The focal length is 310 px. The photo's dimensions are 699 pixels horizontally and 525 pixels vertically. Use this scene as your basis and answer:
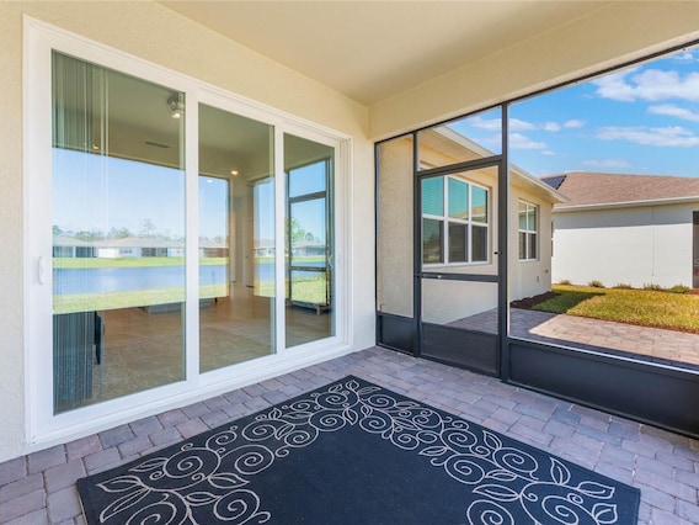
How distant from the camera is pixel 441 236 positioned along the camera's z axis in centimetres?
434

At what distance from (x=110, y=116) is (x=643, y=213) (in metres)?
6.68

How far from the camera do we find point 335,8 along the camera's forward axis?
2.60 m

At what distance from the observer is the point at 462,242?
4.23m

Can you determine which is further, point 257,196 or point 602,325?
point 602,325

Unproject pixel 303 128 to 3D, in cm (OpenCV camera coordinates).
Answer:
(-57, -164, 385)

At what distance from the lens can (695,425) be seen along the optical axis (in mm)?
2339

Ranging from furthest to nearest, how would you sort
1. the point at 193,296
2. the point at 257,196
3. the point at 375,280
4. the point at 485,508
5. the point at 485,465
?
the point at 375,280 → the point at 257,196 → the point at 193,296 → the point at 485,465 → the point at 485,508

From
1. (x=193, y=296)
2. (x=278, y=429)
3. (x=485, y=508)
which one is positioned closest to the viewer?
(x=485, y=508)

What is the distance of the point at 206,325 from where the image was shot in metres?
3.38

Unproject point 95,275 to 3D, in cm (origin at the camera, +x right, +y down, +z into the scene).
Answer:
(-201, 10, 244)

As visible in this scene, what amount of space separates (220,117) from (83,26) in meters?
1.15

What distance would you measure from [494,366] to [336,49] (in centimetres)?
369

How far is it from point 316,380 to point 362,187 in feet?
8.48

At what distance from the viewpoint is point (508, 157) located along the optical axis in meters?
3.31

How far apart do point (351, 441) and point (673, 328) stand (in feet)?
13.6

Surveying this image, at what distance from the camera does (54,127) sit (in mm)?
2193

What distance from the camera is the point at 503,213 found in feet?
11.0

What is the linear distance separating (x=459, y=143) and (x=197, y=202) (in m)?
3.01

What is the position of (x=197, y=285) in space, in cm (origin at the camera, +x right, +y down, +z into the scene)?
(-141, 21, 289)

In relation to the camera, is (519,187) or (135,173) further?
(519,187)

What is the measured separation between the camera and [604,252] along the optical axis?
5.51m

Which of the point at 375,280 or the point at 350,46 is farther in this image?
the point at 375,280
